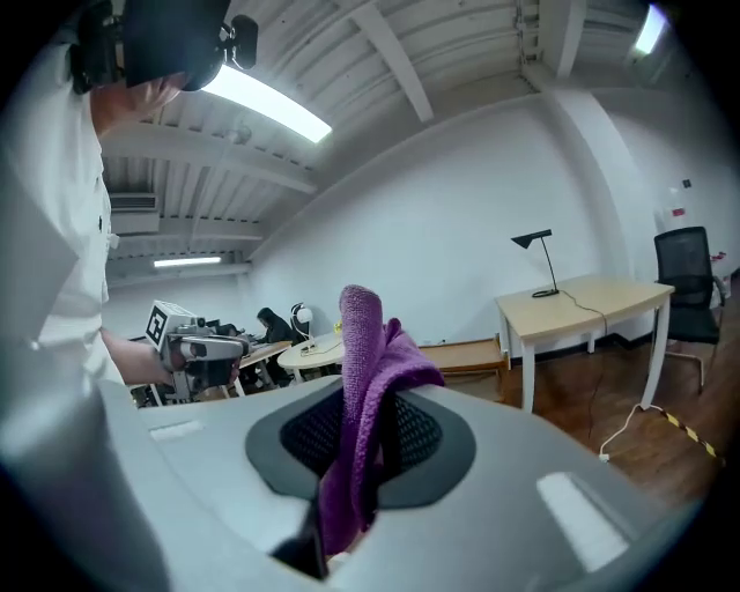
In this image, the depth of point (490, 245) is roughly 4.4 feet.
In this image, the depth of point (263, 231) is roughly 9.2 feet.
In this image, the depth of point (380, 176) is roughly 5.6 feet.
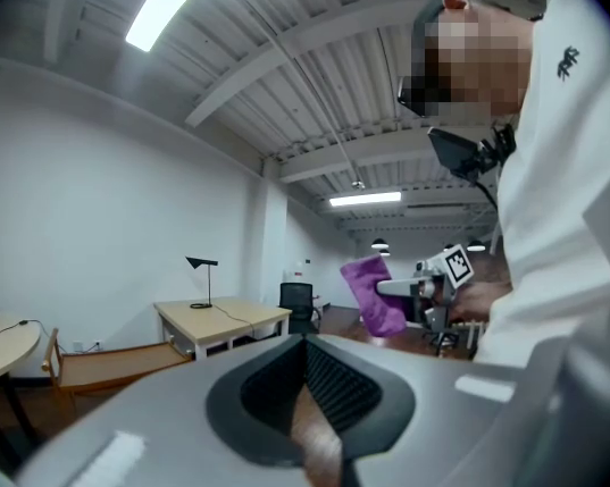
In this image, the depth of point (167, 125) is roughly 4.0 feet.
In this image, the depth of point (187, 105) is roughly 4.4 feet.
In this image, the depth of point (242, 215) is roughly 7.3 feet.
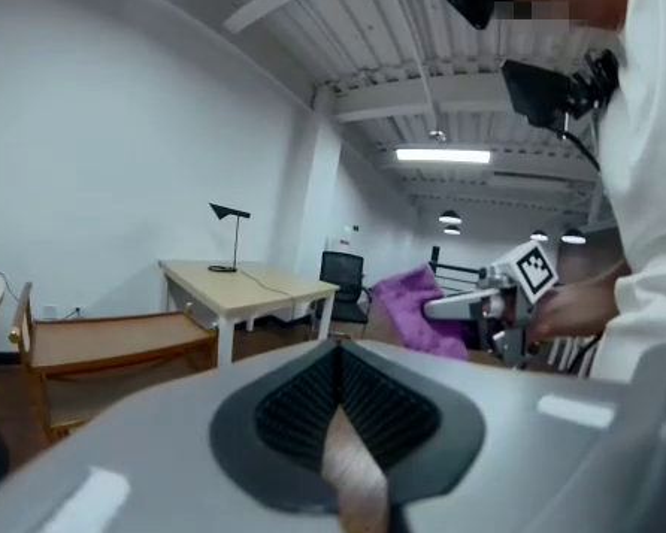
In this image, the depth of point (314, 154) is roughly 7.1 feet.
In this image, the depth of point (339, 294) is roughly 7.5 feet.
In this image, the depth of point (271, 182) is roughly 6.7 feet.
